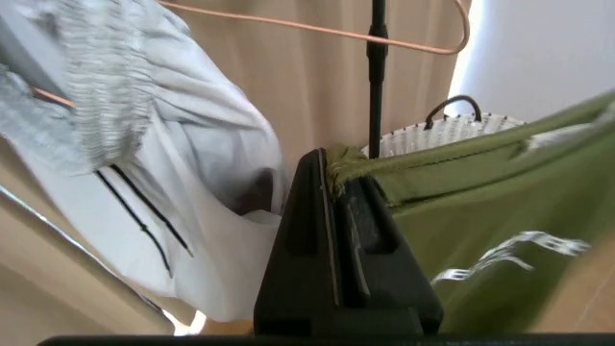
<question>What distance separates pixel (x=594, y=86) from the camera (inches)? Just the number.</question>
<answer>38.6</answer>
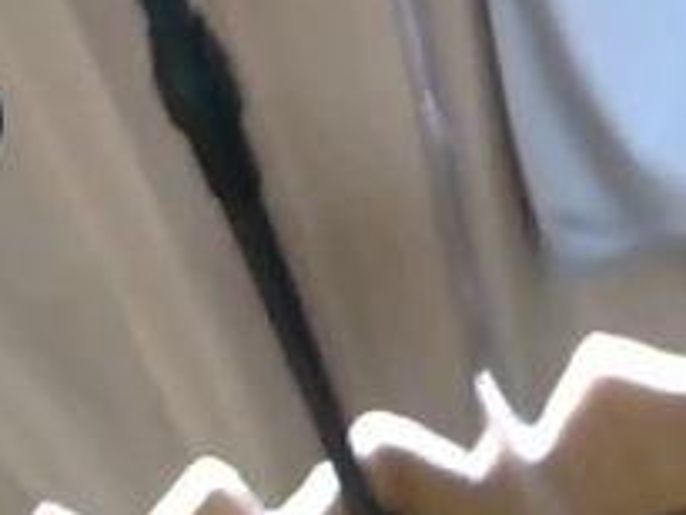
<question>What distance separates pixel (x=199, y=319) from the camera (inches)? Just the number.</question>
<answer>35.1</answer>
